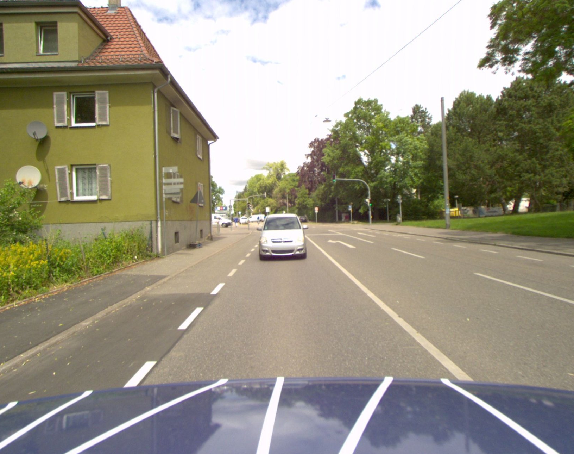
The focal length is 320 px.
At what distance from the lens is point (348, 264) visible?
10.3 m

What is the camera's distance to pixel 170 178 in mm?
13281

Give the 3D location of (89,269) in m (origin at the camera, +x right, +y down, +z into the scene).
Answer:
(-5.15, 1.10, 8.25)

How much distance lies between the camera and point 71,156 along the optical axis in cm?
1156

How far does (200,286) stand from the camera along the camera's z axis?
25.7 feet

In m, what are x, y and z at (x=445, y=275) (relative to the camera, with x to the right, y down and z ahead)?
(4.00, 1.23, 8.25)

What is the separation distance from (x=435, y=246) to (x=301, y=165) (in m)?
65.2

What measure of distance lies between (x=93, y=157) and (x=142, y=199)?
2367 millimetres

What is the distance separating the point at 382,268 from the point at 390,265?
390 mm

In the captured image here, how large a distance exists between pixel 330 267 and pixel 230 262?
3.79 meters

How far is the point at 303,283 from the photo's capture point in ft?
25.5

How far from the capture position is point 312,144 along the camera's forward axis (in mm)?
76992

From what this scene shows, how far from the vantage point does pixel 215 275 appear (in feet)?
30.5

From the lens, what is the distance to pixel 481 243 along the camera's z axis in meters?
15.6

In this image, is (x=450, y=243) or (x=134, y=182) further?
(x=450, y=243)

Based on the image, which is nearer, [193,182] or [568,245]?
[568,245]

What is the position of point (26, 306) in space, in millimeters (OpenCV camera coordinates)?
(-4846, 1468, 5896)

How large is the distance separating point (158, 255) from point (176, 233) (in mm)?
2378

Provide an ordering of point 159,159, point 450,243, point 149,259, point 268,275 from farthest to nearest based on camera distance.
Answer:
point 450,243 → point 159,159 → point 149,259 → point 268,275

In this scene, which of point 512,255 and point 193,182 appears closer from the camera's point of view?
point 512,255

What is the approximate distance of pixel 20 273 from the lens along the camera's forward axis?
6.44 metres

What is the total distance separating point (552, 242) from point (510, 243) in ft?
4.91

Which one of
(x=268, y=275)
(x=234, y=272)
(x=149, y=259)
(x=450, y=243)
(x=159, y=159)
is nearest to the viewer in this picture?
(x=268, y=275)
